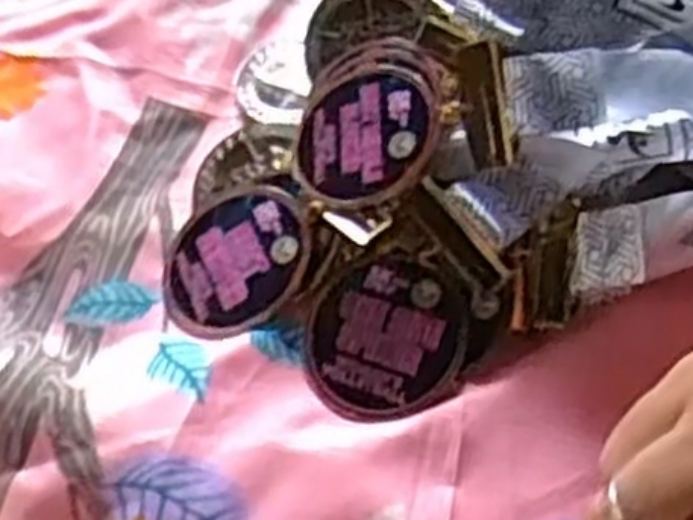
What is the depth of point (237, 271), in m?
0.36
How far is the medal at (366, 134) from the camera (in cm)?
37.1
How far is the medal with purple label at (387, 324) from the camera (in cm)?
34.7
